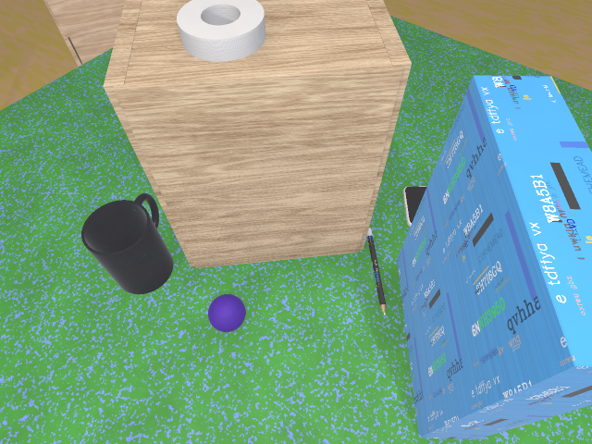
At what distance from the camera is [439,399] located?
0.360 m

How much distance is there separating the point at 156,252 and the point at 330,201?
219 mm

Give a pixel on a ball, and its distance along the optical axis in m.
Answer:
(227, 313), 0.456 m

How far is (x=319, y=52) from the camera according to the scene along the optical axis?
323 millimetres

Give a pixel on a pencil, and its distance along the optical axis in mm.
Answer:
[376, 271], 524 mm

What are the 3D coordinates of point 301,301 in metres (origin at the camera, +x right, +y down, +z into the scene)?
(0.007, 0.101, 0.510)

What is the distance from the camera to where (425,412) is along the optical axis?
0.402m

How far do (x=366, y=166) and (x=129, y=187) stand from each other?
0.394 meters

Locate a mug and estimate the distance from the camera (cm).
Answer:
[122,231], 51.5 cm

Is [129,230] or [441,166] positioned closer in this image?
[441,166]

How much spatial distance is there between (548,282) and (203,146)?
27.9cm

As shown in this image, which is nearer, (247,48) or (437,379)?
(247,48)

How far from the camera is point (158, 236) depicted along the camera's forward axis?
486mm

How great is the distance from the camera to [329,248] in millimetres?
531

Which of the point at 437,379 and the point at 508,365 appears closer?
the point at 508,365

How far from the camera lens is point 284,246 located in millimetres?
515

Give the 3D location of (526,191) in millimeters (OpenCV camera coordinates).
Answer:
(139, -19, 239)

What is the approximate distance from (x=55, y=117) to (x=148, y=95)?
52.0 cm

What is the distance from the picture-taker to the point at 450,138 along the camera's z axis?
1.147 ft

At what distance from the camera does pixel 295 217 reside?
464mm
